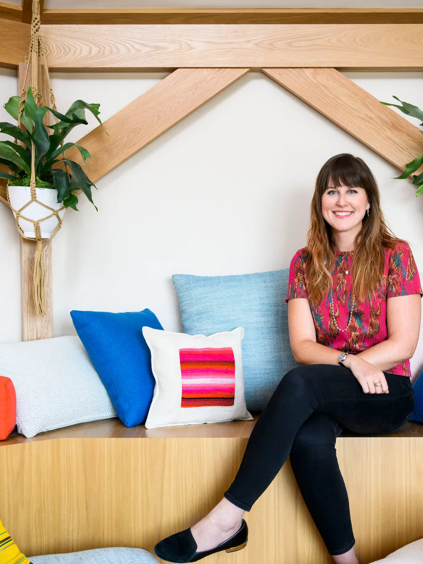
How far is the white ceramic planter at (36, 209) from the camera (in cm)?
259.6
